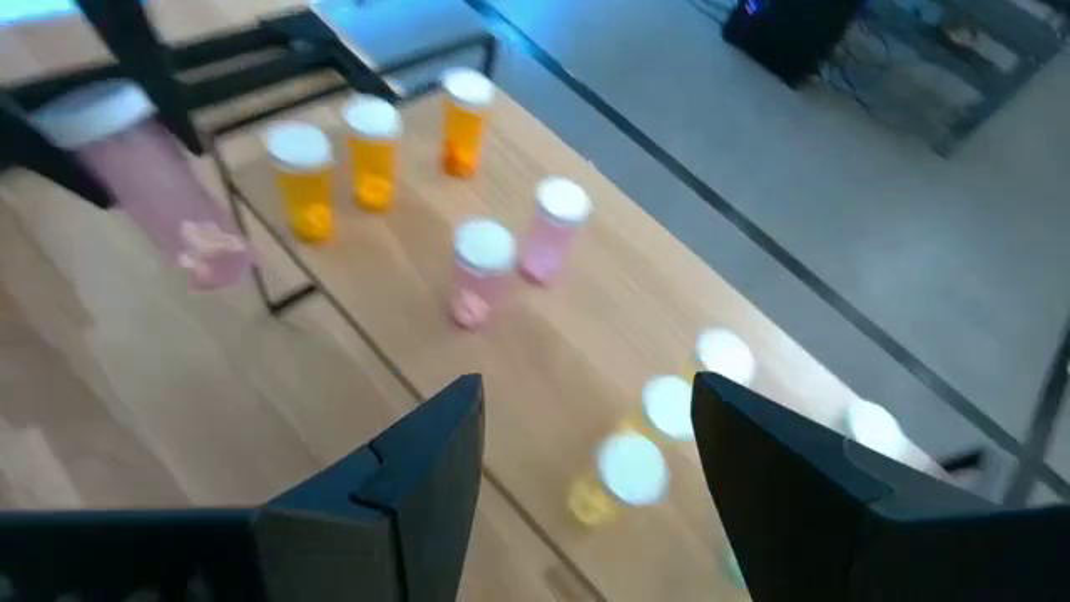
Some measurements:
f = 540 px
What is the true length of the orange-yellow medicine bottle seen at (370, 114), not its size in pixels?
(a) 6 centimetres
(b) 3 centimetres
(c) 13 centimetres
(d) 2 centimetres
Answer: (a)
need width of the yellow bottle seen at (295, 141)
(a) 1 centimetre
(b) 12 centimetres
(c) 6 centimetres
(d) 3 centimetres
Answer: (d)
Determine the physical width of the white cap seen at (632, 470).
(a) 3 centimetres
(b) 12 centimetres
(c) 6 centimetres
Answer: (a)
